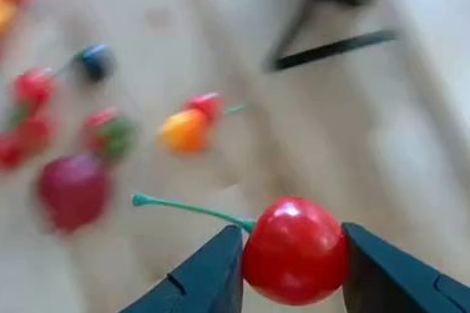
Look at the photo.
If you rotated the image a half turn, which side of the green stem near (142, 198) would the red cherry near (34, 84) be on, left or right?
right

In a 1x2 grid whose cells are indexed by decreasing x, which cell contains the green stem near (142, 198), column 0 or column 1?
column 1

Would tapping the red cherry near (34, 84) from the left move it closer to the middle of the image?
yes

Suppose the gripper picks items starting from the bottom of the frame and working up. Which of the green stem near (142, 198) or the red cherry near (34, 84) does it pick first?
the green stem

